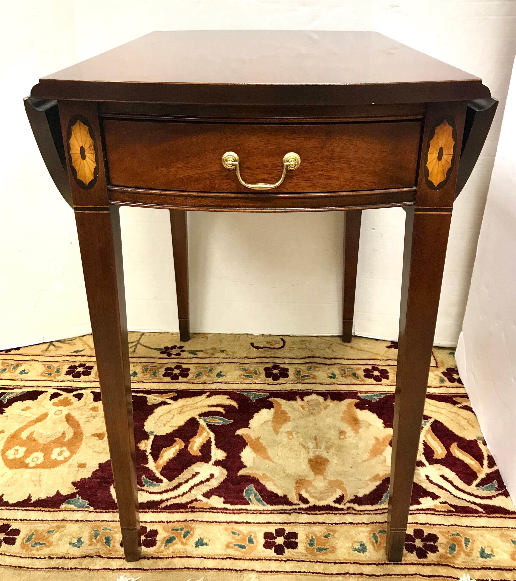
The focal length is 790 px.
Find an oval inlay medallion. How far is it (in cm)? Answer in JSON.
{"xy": [82, 151], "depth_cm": 98.1}
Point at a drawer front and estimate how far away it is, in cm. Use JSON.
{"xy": [261, 154], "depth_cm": 97.2}
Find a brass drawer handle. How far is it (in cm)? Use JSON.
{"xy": [235, 162], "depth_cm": 96.8}
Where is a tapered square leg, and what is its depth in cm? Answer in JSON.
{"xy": [113, 357], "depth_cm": 109.1}
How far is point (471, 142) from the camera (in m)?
1.002
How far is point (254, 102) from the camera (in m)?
0.923
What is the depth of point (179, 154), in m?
0.975
